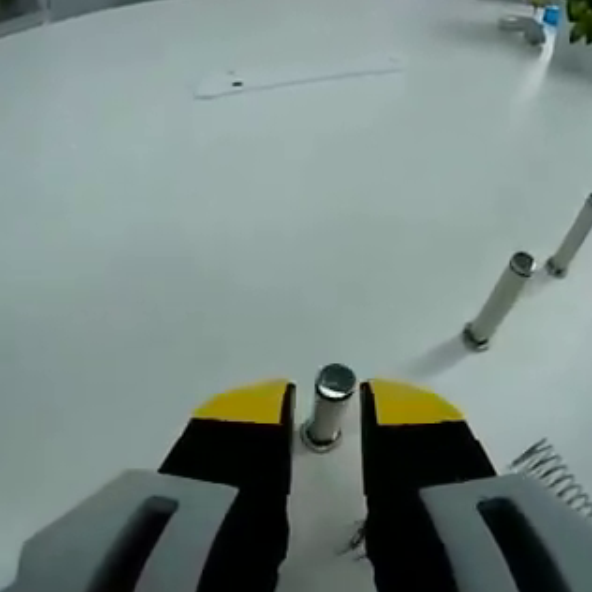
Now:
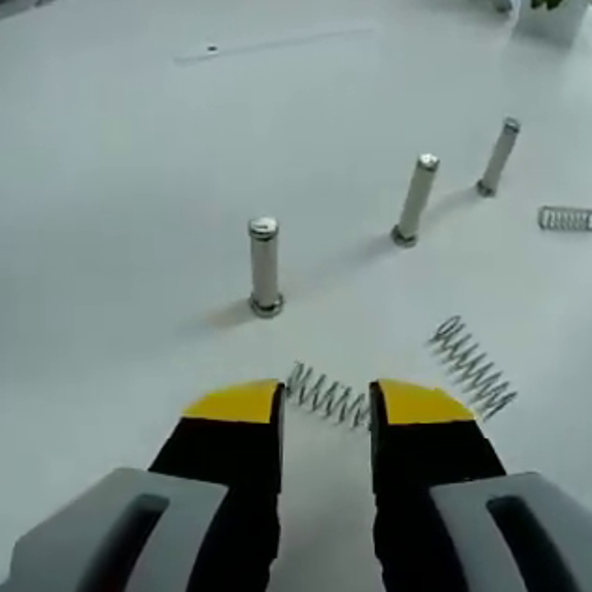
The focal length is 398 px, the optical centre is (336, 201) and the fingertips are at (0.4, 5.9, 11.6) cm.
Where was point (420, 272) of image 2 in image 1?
[490, 369]
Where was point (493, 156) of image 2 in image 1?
[569, 233]
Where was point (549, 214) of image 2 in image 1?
out of view
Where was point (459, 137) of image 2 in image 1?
[497, 190]
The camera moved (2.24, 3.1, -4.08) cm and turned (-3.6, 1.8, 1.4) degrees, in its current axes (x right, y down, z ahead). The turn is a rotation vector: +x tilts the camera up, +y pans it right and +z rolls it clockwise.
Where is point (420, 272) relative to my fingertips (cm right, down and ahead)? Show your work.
Same point in image 1: (490, 369)
Lens distortion: too large to triangulate
Depth by eye ≈ 21.6 cm
Right of the camera ≈ 4.7 cm
Down from the camera ≈ 4.0 cm
Offset = (right, down, depth) - fingertips = (4.7, 4.0, 21.6) - (0.4, 5.9, 11.6) = (4.3, -1.9, 10.0) cm
If I closed now, would that point be between the fingertips? no
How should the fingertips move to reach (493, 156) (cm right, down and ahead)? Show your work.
Same point in image 1: (569, 233)
Lens distortion: too large to triangulate
Depth by eye ≈ 25.6 cm
Right of the camera ≈ 10.8 cm
Down from the camera ≈ -3.1 cm
Offset = (right, down, depth) - fingertips = (10.8, -3.1, 25.6) - (0.4, 5.9, 11.6) = (10.4, -9.0, 14.0) cm
If I closed now, would that point be between the fingertips? no
